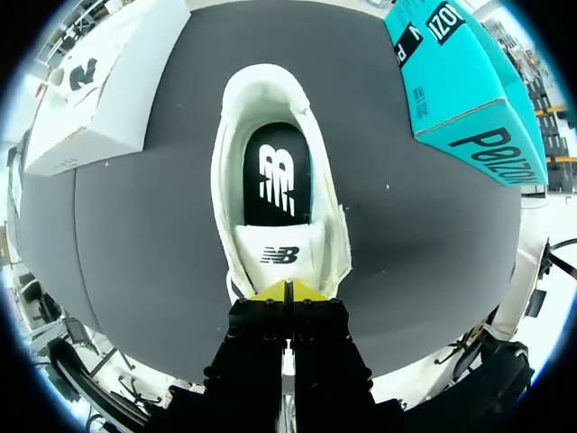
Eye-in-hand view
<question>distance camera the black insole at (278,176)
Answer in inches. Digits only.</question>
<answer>6.1</answer>
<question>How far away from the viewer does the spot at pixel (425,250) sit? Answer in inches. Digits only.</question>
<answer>8.7</answer>
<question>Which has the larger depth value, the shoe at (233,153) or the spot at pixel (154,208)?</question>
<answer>spot at pixel (154,208)</answer>
